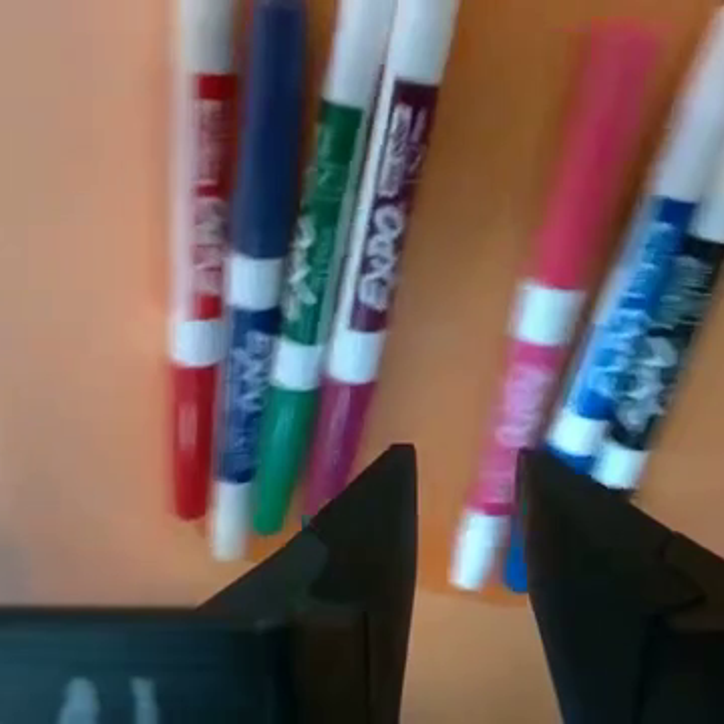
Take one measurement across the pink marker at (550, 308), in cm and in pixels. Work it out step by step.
Actual span ~ 1.3 cm
Opposite edges: (518, 299), (578, 316)
Apparent span = sqrt((578 - 518)**2 + (316 - 299)**2) = 62 px
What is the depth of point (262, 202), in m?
0.12
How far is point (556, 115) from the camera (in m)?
0.12
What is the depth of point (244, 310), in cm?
13.1
